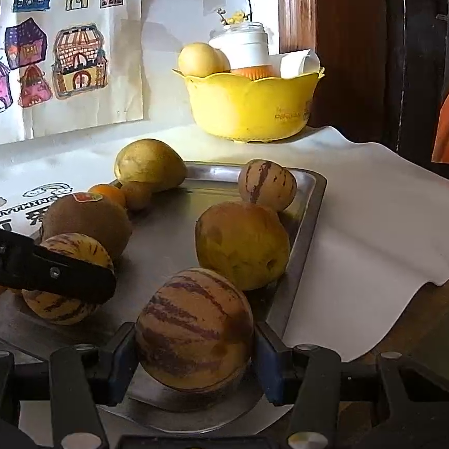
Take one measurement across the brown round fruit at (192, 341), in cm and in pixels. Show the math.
True size: about 4.2 cm
Opposite edges: (161, 382), (234, 286)
Size in the image = sqrt((234 - 161)^2 + (382 - 286)^2) = 121 px
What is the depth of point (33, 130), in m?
0.492
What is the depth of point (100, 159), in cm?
49.7
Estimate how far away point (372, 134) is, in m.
0.687
